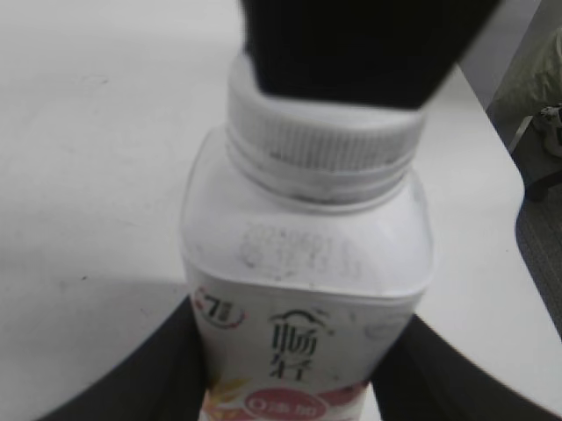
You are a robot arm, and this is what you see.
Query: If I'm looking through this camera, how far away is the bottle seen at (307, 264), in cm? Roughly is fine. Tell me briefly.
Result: About 8 cm from the camera.
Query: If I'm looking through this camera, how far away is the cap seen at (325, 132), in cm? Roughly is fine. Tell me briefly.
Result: About 7 cm from the camera.
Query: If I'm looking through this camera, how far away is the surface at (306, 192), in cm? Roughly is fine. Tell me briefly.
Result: About 8 cm from the camera.
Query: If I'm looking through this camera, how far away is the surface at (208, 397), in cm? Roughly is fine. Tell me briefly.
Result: About 11 cm from the camera.
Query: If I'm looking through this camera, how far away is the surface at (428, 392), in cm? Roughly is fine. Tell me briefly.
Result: About 8 cm from the camera.
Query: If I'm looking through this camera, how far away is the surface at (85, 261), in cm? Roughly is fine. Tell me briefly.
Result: About 19 cm from the camera.
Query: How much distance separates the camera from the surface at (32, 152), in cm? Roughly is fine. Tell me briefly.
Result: 23 cm from the camera.
